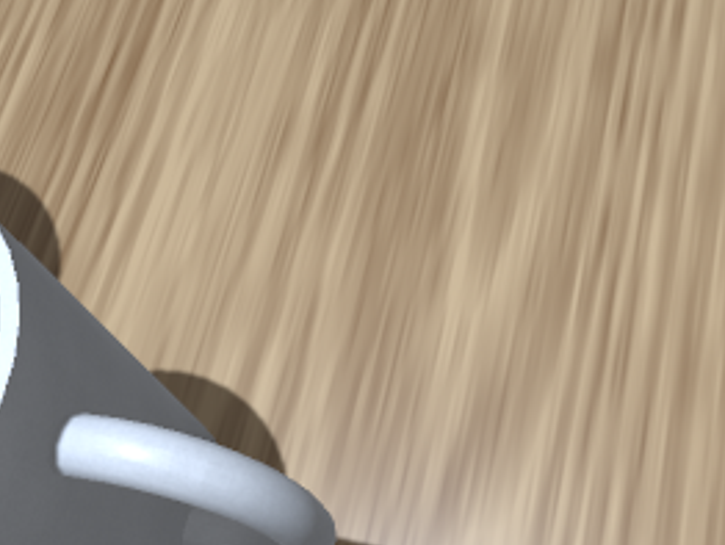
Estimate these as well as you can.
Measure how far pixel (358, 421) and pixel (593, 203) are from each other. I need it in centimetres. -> 8.5 cm
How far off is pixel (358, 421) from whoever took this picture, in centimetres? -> 22.9 cm
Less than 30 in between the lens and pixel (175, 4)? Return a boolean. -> true
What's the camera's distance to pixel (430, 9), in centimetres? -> 28.7 cm
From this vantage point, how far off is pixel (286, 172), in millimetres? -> 268 mm
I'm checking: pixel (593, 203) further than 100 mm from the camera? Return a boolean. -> true
